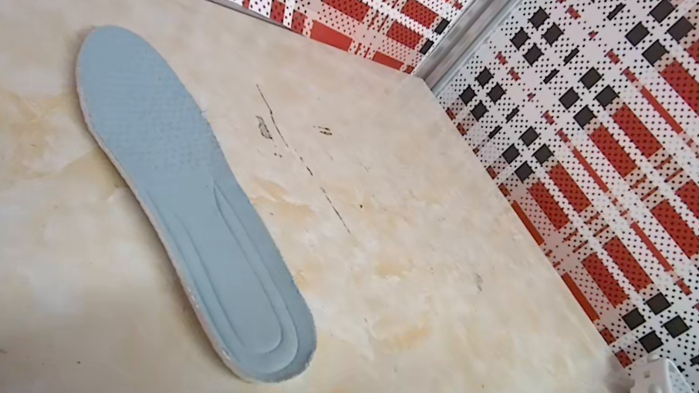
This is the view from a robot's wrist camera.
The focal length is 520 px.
Lengthwise, the separate grey-blue insole comes in at around 23.3 cm.
